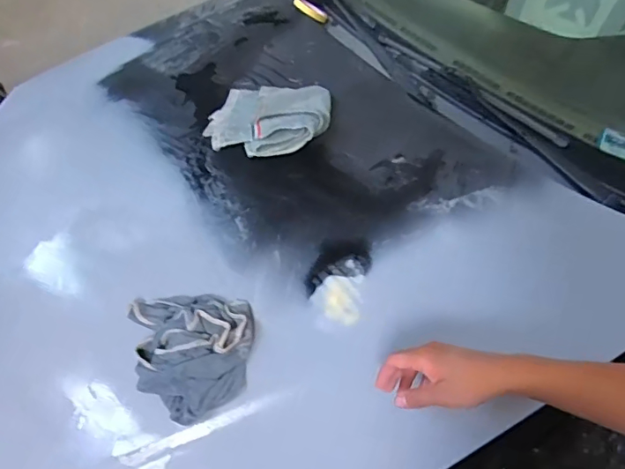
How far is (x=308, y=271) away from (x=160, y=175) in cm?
36.5

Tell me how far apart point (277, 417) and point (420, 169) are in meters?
0.475

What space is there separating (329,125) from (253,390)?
509 millimetres

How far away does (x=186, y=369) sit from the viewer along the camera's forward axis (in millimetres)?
647

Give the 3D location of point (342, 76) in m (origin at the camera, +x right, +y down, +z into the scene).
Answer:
(0.065, -0.344, 1.071)

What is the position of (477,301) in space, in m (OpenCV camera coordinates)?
(0.251, 0.101, 0.751)

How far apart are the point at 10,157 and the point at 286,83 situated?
621 millimetres

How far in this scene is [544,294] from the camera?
2.484 feet

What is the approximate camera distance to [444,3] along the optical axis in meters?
1.324

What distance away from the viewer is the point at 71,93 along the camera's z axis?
119.9 cm

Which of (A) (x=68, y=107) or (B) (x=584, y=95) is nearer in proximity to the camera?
(A) (x=68, y=107)

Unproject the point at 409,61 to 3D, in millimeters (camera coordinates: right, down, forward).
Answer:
(220, -393, 1119)

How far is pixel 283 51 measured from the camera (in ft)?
3.803

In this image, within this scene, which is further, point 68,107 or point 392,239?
point 68,107

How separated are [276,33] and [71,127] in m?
0.534

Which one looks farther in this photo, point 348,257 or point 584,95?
point 584,95

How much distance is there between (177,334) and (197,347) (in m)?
0.033

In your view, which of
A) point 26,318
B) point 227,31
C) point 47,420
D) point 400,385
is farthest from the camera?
point 227,31

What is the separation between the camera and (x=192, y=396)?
652mm

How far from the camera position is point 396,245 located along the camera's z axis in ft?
2.537

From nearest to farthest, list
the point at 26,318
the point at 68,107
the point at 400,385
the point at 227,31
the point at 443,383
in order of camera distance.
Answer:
the point at 443,383 → the point at 400,385 → the point at 26,318 → the point at 68,107 → the point at 227,31

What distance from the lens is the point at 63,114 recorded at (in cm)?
112.5

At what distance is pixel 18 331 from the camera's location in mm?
789
